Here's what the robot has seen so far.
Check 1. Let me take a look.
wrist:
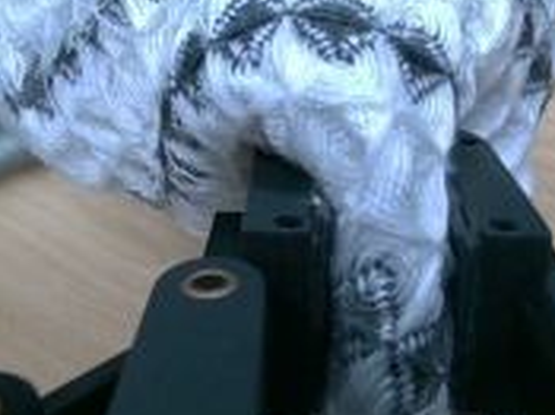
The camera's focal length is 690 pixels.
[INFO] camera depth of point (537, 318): 0.07 meters
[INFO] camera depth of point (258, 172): 0.09 meters
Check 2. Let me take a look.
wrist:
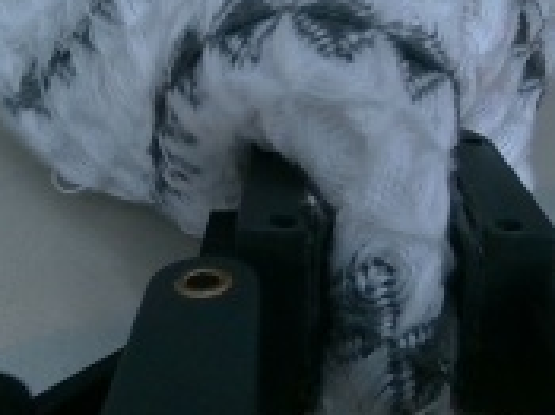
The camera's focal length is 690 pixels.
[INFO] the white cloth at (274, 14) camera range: 0.08 meters
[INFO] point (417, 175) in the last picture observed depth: 0.08 meters
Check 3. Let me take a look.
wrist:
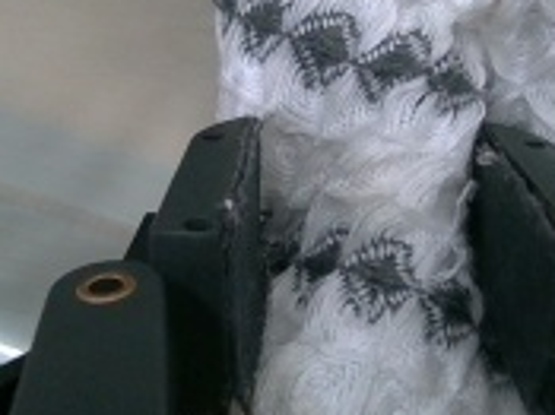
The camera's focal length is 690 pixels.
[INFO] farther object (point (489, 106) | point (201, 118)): point (201, 118)
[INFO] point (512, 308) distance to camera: 0.08 meters
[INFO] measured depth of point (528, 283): 0.08 meters
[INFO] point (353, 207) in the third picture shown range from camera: 0.09 meters
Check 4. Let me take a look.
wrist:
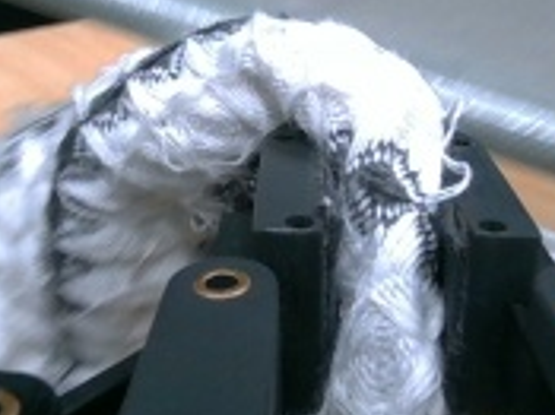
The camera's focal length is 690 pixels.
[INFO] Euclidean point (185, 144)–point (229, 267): 0.03 meters
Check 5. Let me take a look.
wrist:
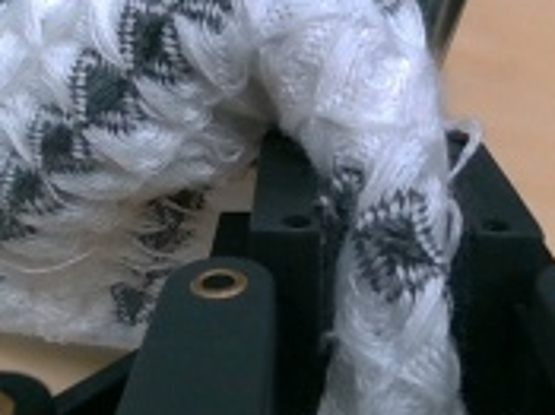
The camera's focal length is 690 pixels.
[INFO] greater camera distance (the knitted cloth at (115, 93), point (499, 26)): point (499, 26)
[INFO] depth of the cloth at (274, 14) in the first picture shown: 0.08 meters
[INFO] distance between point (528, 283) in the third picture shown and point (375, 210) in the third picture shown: 0.02 meters
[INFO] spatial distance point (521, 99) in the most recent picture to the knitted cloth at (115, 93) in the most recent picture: 0.23 meters
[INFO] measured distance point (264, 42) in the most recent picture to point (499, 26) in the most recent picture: 0.26 meters
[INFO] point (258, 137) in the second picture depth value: 0.09 meters
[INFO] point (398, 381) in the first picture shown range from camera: 0.08 meters
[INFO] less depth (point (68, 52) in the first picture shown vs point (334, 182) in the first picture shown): point (334, 182) in the first picture shown
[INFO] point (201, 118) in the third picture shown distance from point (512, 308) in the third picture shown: 0.07 meters
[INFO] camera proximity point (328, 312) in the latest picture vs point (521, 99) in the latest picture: point (328, 312) in the latest picture
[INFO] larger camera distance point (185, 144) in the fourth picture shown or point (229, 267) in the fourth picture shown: point (185, 144) in the fourth picture shown
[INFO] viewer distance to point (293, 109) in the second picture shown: 0.08 meters
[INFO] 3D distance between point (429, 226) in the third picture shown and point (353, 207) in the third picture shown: 0.01 meters
